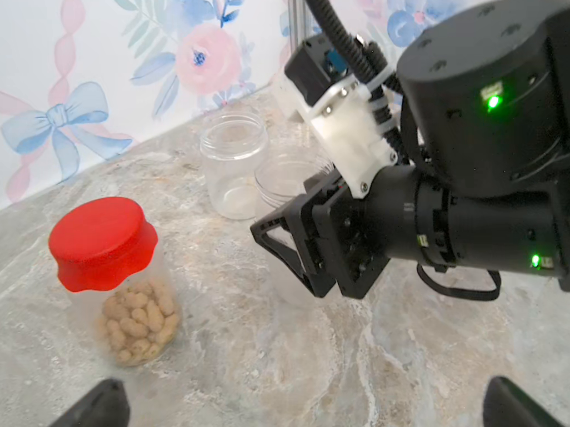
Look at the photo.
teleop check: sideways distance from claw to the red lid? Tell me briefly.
Approximately 5.6 in to the left.

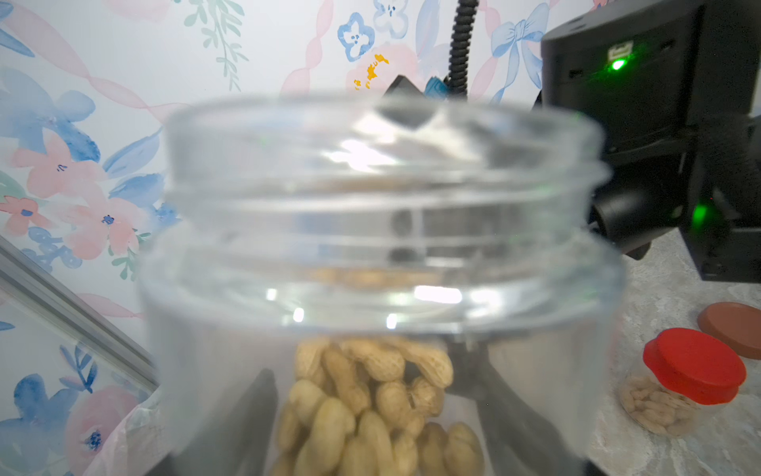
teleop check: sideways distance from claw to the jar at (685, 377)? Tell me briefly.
Approximately 12.5 in to the right.

